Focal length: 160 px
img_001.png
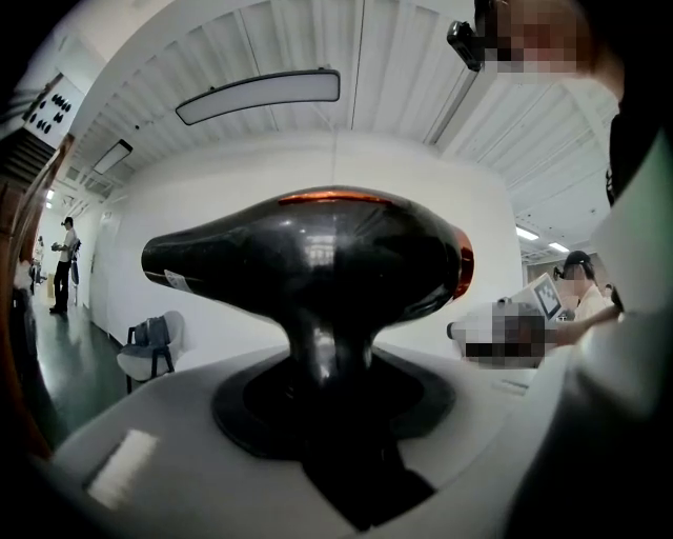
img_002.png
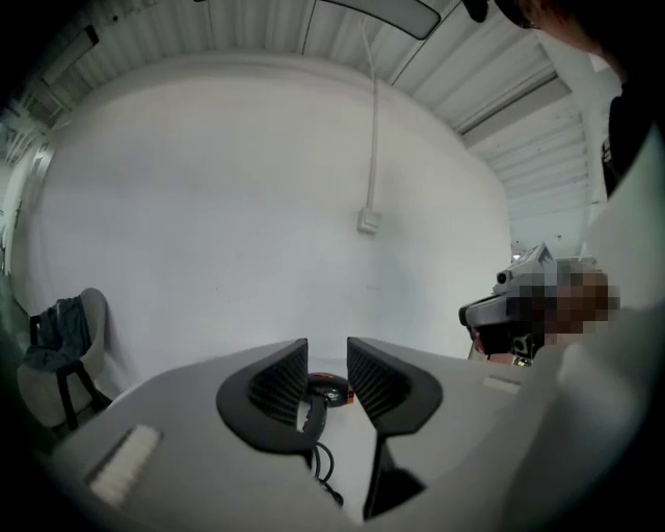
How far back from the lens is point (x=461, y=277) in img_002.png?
The distance from the camera to point (x=461, y=277) in img_002.png is 84.6 centimeters.
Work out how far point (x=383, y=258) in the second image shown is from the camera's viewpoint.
Measured from the camera, point (x=383, y=258) in the second image shown is 67.4 centimeters away.
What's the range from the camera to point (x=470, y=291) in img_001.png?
Point (x=470, y=291) in img_001.png sits 102.6 centimeters from the camera.
